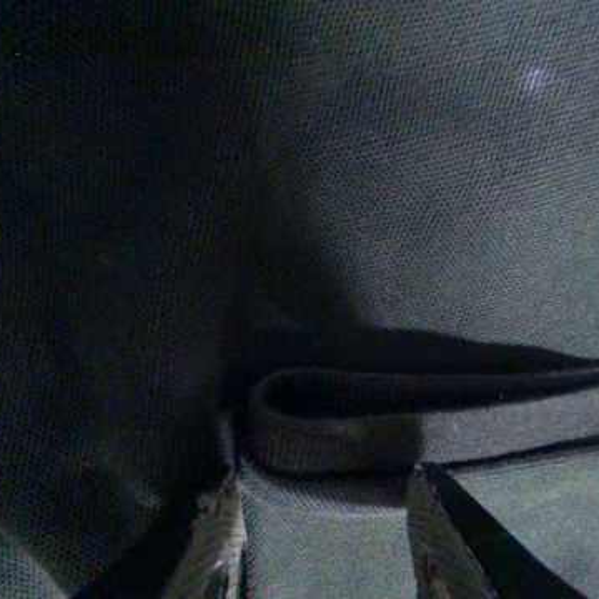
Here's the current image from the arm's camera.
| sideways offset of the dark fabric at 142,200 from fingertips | left: 3 centimetres |
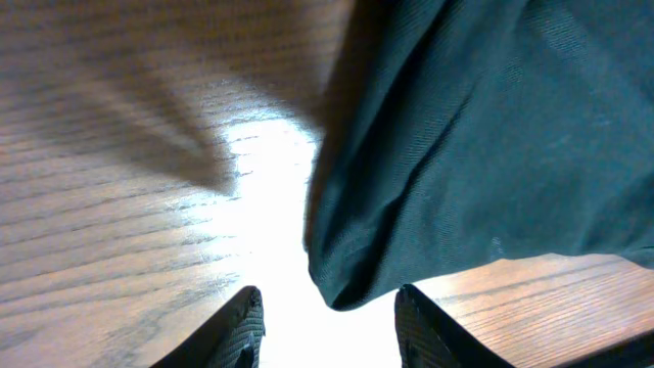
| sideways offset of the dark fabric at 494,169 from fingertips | right: 7 centimetres |
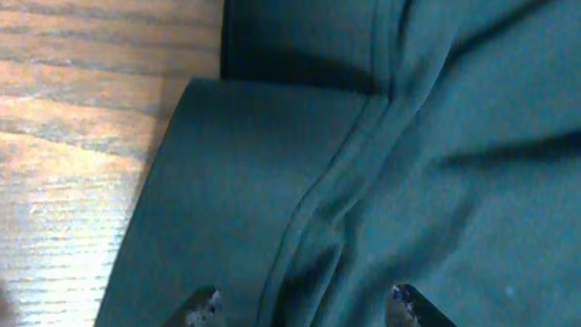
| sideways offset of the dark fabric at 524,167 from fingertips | right: 10 centimetres |
